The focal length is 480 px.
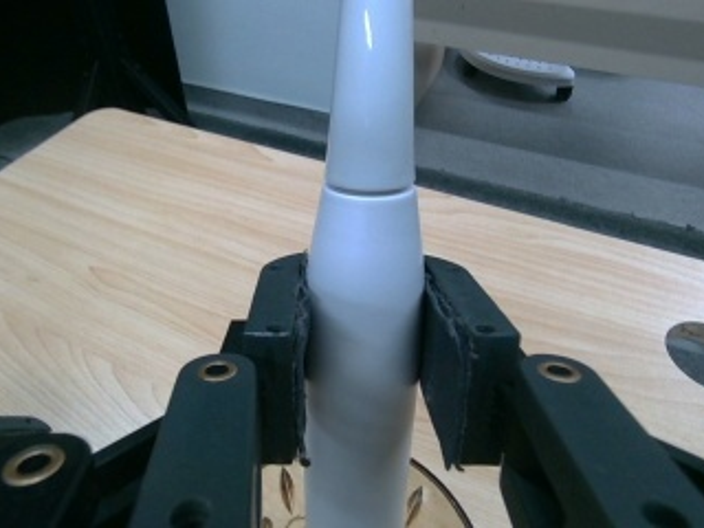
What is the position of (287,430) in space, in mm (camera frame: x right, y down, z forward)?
(-11, 27, 77)

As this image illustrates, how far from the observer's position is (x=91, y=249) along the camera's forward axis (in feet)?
1.102

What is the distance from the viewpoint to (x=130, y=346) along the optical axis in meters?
0.283

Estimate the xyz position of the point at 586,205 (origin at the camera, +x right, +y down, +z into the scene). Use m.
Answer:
(0.615, -0.154, 1.299)

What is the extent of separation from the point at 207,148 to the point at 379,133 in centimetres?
37.9

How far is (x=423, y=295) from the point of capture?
3.70 inches

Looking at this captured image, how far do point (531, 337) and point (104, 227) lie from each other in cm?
31.0

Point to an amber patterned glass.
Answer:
(280, 500)

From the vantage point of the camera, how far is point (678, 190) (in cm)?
135.5

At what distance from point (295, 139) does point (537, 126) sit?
769 millimetres

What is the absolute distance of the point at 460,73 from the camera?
178.5cm

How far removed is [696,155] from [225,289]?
162.7 cm

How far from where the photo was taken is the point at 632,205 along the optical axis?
51.32 inches

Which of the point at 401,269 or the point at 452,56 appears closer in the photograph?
the point at 401,269

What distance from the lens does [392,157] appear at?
3.24 inches

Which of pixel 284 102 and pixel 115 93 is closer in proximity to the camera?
pixel 115 93

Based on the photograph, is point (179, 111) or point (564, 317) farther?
point (179, 111)

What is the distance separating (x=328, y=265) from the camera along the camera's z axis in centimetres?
8.6
